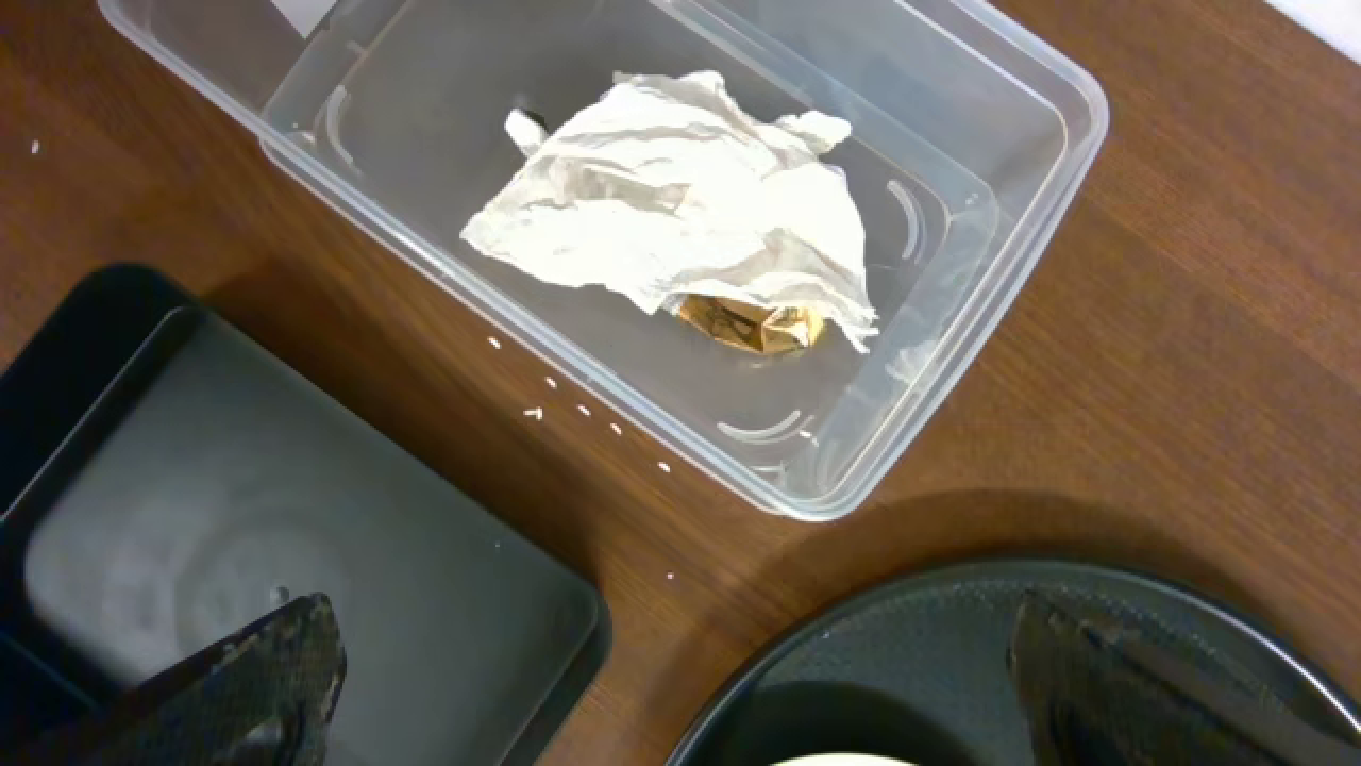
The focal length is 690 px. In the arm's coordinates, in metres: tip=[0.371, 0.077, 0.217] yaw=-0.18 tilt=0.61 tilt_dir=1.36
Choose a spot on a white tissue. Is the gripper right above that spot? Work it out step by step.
White tissue: at (673, 201)
Where the gripper would land: (672, 531)
Offset right in the image: about -0.001 m
Offset up in the image: about 0.140 m
Image right, in the arm's axes = (cos(yaw), sin(yaw)) = (cos(-0.18), sin(-0.18)) = (0.984, -0.179)
Image up, in the arm's axes = (-sin(yaw), cos(yaw)) = (0.179, 0.984)
Move = offset right * image right + offset up * image up = -0.001 * (0.984, -0.179) + 0.140 * (0.179, 0.984) = (0.024, 0.138) m
Goal = tip + move = (0.371, 0.077) + (0.024, 0.138) = (0.395, 0.215) m
Length of the move = sqrt(0.024^2 + 0.138^2) = 0.140 m
Lined up (within 0.02 m)? 0.140 >= 0.02, so no
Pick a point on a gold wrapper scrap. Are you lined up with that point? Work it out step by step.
Gold wrapper scrap: at (762, 330)
Where the gripper would land: (672, 531)
Offset right in the image: about 0.038 m
Offset up in the image: about 0.087 m
Image right, in the arm's axes = (cos(yaw), sin(yaw)) = (cos(-0.18), sin(-0.18)) = (0.984, -0.179)
Image up, in the arm's axes = (-sin(yaw), cos(yaw)) = (0.179, 0.984)
Move = offset right * image right + offset up * image up = 0.038 * (0.984, -0.179) + 0.087 * (0.179, 0.984) = (0.053, 0.079) m
Goal = tip + move = (0.371, 0.077) + (0.053, 0.079) = (0.424, 0.156) m
Length of the move = sqrt(0.053^2 + 0.079^2) = 0.095 m
Lined up (within 0.02 m)? 0.095 >= 0.02, so no
